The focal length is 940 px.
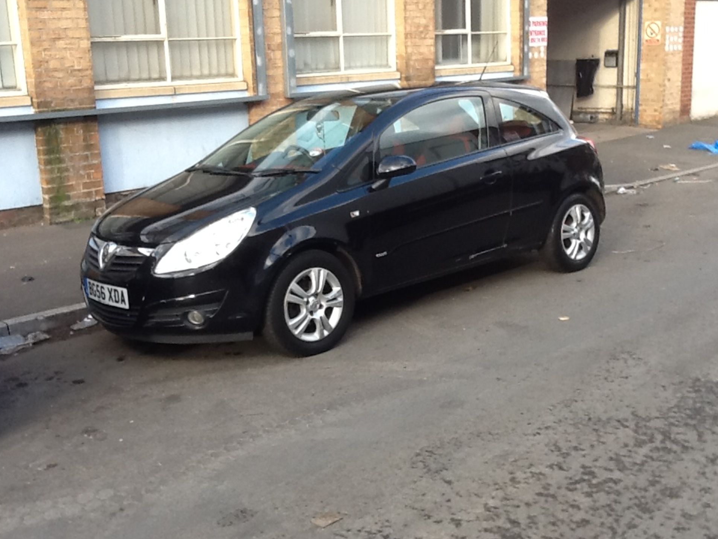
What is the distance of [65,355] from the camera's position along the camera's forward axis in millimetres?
6647

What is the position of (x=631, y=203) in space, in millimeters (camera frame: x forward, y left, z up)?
(11822, -3449, 835)

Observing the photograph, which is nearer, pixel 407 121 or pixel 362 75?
pixel 407 121

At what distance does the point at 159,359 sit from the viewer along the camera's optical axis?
6.35 meters

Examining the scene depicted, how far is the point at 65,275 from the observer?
849 cm

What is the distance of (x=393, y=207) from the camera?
6594 millimetres

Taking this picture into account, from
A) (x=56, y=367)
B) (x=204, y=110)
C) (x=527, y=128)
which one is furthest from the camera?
(x=204, y=110)

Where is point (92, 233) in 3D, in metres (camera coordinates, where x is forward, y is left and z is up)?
(6.54, 1.86, 0.25)

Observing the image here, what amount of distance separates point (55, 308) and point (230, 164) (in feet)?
6.04

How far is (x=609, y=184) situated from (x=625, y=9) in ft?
26.9

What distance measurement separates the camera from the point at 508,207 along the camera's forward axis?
7.39 metres

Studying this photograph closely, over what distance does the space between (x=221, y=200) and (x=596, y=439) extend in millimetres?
2892

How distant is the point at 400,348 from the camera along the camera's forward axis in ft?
20.8

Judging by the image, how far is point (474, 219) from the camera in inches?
281

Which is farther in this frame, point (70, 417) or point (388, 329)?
point (388, 329)

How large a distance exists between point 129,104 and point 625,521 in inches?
347

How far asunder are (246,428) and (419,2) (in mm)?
10668

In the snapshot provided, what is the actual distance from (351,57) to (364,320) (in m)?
7.82

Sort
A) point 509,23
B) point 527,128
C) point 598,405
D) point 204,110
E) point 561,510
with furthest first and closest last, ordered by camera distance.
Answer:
1. point 509,23
2. point 204,110
3. point 527,128
4. point 598,405
5. point 561,510

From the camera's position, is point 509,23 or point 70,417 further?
point 509,23

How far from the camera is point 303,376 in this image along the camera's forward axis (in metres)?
5.87

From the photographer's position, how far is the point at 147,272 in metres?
5.88

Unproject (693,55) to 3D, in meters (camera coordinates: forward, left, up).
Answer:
(19.81, -7.08, 4.53)
